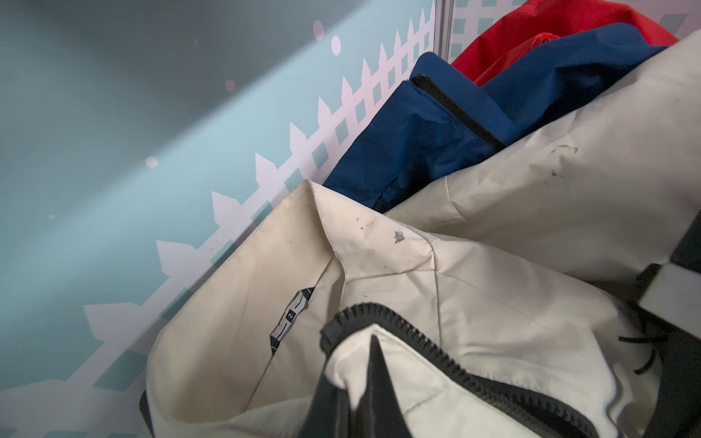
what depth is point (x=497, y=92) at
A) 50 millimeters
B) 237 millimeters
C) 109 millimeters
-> B
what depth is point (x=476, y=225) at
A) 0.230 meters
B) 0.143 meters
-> A
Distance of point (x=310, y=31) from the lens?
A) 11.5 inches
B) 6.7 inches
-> A
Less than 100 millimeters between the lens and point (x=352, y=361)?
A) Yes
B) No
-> A
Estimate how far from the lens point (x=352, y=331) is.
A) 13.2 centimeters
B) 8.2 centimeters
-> B
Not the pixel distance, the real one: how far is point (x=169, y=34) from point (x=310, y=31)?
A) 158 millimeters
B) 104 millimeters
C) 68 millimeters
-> A
